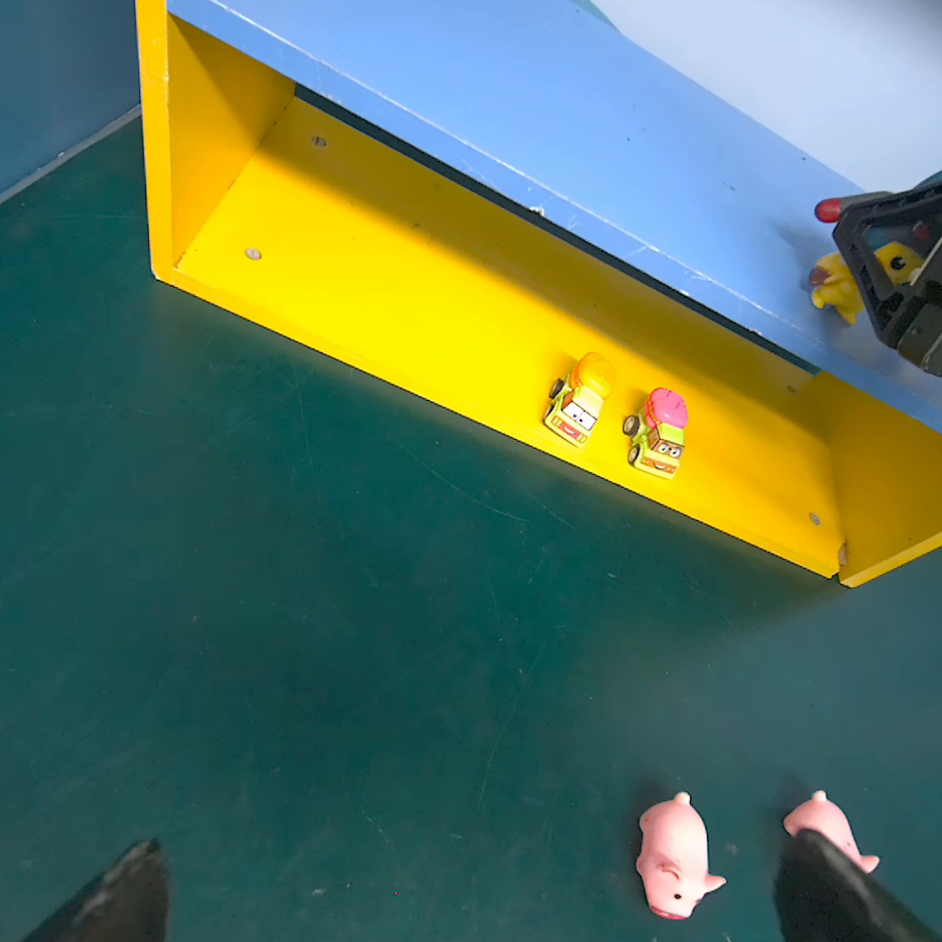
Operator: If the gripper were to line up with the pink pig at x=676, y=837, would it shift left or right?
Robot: The pink pig at x=676, y=837? right.
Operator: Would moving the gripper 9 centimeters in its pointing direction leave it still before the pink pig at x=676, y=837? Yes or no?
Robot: Yes.
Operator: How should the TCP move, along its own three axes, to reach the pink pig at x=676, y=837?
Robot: Shift 9.3 centimeters right, 16.7 centimeters down and 12.2 centimeters forward.
